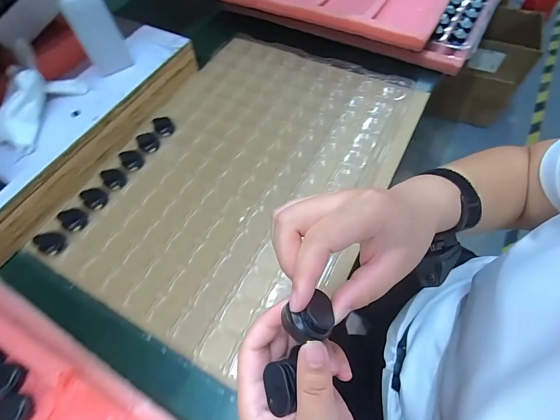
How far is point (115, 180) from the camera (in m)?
0.420
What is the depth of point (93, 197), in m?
0.410
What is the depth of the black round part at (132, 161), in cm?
44.4
